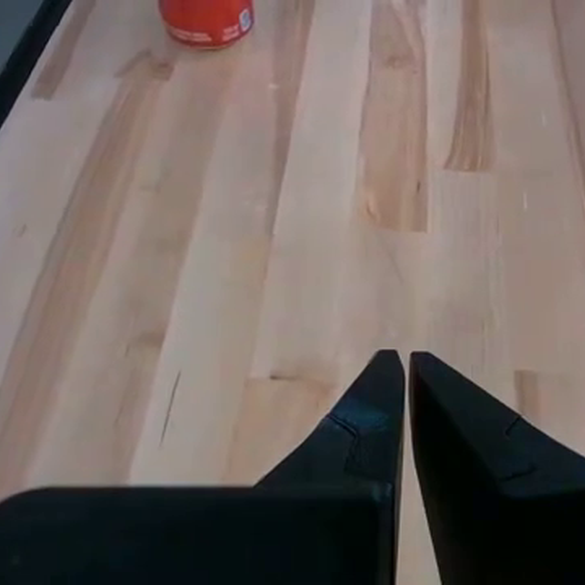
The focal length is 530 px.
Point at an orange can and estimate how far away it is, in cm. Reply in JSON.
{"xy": [208, 23], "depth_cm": 36.3}
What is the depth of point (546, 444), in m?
0.067
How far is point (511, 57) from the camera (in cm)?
38.1
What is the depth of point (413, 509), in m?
0.230
